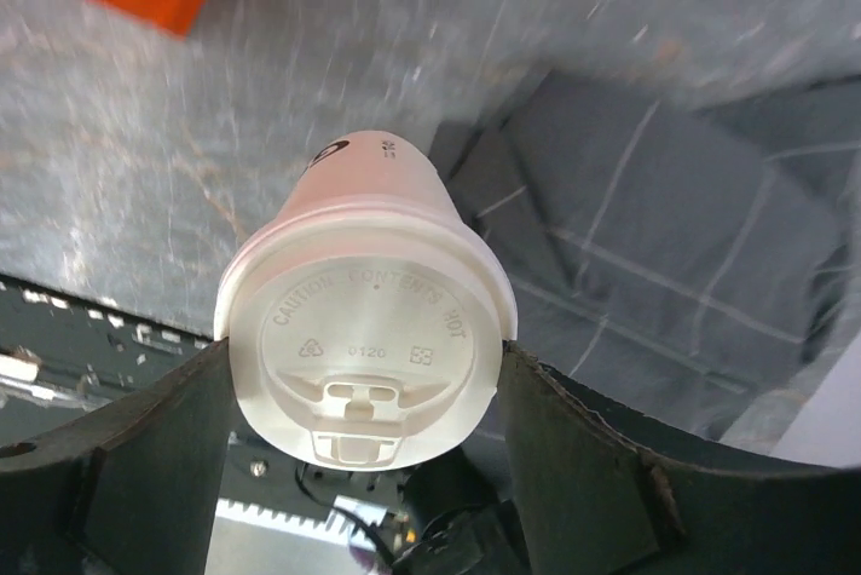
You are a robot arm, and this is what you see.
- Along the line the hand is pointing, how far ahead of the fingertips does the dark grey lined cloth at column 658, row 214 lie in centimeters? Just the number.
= 13.5
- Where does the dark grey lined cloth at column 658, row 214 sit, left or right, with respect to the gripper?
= right
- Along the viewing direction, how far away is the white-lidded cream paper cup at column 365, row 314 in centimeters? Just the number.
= 13.2
